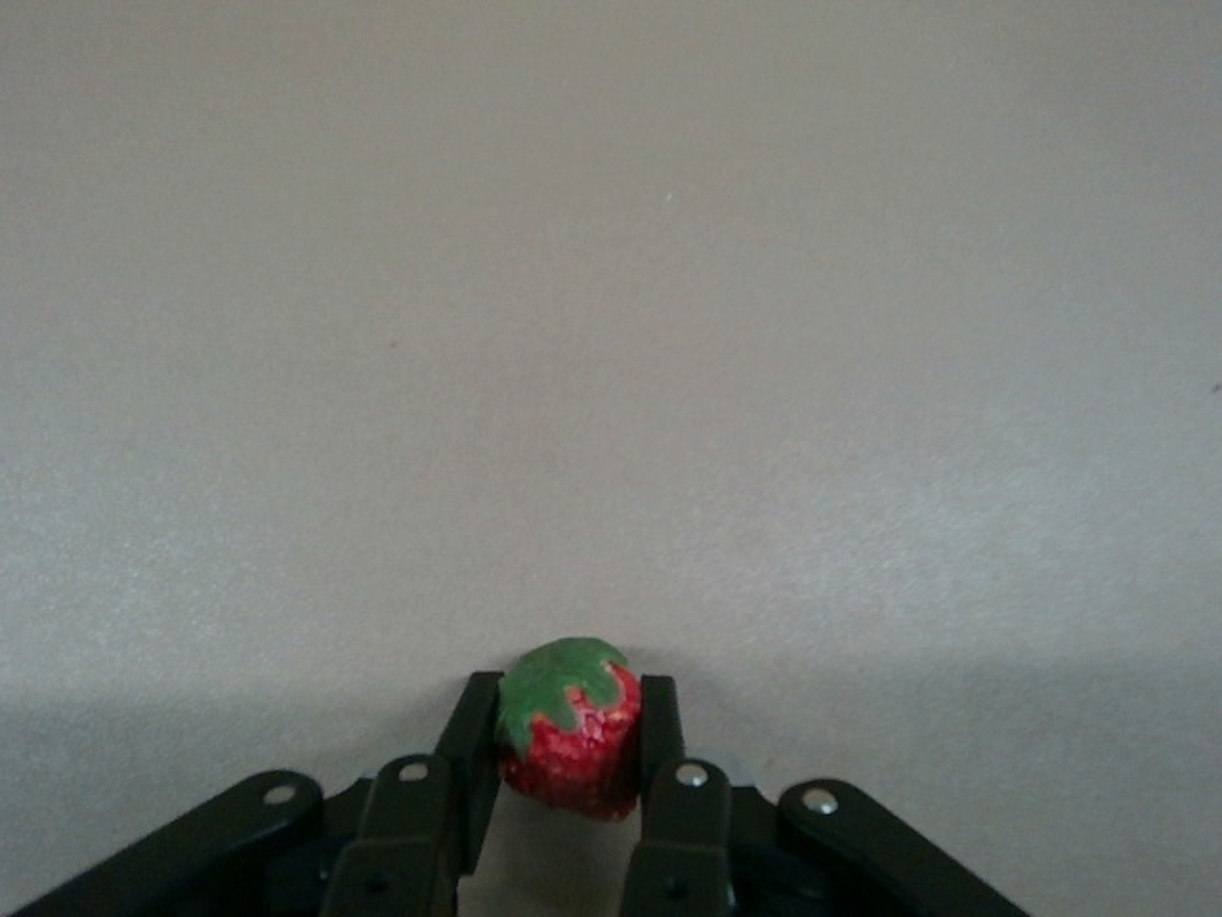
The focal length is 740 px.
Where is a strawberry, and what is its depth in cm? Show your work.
Pixel: (568, 736)
Opposite edges: (566, 809), (571, 638)
Size in pixels = √((571 − 566)² + (809 − 638)²) = 171 px
Physical size ≈ 3.1 cm
Depth = focal length × physical size ÷ size in pixels = 740 × 3.1 ÷ 171 = 13.4 cm
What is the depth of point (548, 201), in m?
0.196
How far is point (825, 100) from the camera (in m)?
0.211
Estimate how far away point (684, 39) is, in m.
0.213
